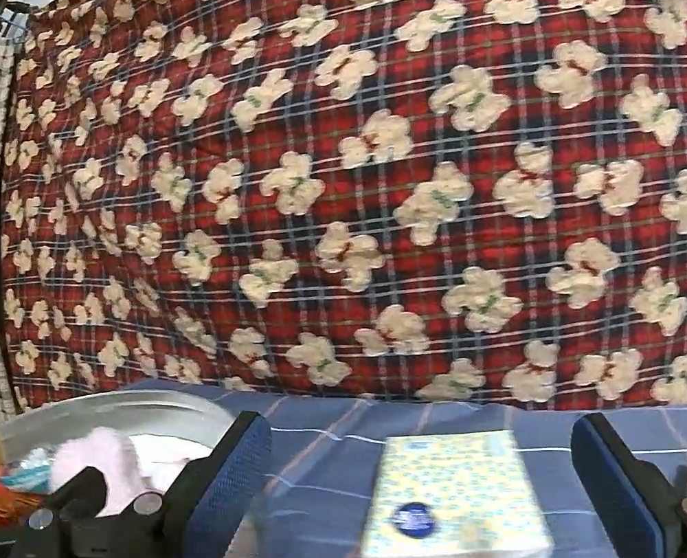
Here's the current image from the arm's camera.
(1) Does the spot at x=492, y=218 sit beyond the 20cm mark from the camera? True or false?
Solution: True.
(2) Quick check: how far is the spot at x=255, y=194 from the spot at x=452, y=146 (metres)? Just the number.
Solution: 0.227
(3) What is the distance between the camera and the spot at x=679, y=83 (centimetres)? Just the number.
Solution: 31.1
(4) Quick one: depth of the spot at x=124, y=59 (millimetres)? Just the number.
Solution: 574
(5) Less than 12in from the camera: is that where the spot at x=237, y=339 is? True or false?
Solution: False.
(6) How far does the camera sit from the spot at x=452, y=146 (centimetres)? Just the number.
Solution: 39.7
